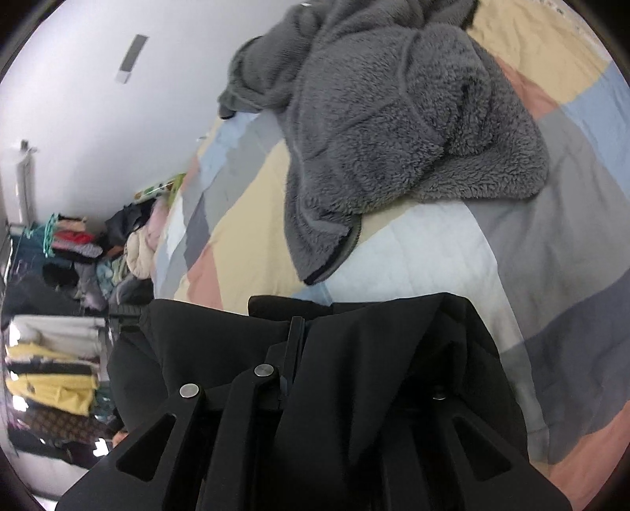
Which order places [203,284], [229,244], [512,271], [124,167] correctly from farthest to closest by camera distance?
1. [124,167]
2. [203,284]
3. [229,244]
4. [512,271]

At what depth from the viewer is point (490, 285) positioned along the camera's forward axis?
0.530ft

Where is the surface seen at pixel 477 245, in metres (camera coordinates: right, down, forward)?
(0.140, -0.015, 0.171)

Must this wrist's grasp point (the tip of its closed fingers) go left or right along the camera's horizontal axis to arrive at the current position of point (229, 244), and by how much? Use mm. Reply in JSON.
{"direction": "left", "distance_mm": 167}

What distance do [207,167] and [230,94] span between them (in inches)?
8.87

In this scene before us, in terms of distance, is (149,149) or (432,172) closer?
(432,172)

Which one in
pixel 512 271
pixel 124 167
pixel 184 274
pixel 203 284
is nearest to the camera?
pixel 512 271

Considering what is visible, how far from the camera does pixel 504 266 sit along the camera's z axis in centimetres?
15.4

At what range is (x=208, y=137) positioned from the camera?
0.657m

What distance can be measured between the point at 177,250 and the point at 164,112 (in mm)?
1147

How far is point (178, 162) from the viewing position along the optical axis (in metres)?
1.509

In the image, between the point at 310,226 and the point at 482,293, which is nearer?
the point at 482,293

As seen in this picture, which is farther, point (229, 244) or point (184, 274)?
point (184, 274)

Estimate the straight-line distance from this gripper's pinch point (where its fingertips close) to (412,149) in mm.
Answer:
142

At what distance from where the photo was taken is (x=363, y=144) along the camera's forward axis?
180 mm

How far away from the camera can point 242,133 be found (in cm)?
49.1

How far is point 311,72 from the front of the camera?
20.5 centimetres

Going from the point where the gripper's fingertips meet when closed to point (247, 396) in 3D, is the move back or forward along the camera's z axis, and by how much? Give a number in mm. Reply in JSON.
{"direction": "back", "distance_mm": 61}

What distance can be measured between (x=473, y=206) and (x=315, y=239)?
0.170 m

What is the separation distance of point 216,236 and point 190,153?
1.413m

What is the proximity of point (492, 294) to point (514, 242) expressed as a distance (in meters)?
0.048

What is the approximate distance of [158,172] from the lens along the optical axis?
1480 millimetres

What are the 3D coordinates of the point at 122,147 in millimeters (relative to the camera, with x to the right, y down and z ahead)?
(-1326, -813, 1154)

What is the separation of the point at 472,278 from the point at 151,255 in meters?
1.901

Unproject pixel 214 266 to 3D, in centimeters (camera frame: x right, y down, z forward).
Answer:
(-21.8, 0.8, 50.7)

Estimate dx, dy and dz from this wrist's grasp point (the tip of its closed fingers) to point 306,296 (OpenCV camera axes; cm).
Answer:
(-0.8, 0.7, 17.9)
